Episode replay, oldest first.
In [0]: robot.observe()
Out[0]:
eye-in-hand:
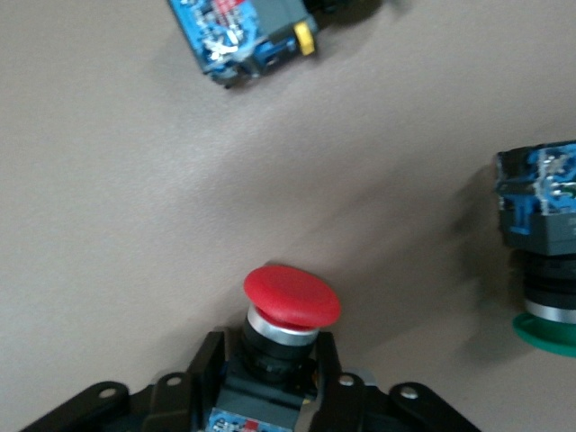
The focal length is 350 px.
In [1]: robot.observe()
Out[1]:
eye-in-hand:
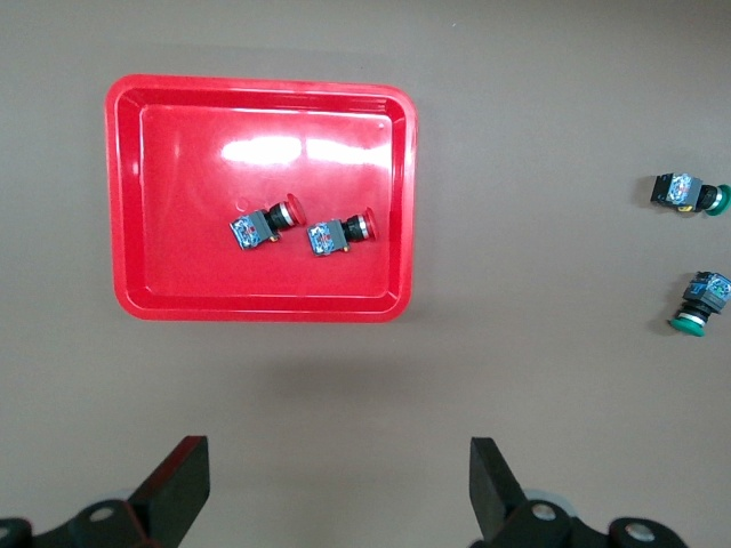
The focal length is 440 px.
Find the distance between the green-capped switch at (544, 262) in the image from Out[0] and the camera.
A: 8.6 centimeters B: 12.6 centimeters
B
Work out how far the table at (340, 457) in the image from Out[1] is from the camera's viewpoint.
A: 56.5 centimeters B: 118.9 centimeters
A
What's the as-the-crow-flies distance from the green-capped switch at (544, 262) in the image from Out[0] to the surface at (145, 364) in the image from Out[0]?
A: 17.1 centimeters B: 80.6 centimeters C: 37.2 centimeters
A
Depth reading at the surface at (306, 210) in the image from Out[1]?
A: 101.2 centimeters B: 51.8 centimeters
B
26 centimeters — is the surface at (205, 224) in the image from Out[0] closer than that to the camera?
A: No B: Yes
B
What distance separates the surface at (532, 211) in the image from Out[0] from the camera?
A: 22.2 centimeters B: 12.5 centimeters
B
